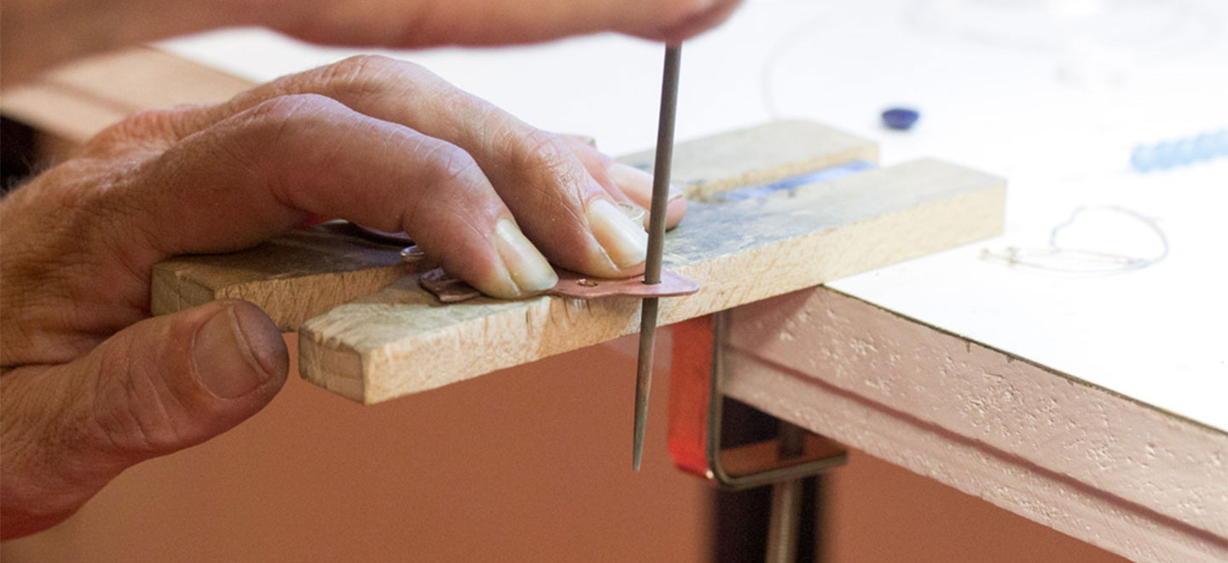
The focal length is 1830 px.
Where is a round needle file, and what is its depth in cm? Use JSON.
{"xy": [653, 247], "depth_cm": 41.2}
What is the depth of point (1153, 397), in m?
0.418
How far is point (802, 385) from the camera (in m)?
0.500
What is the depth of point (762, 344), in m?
0.503
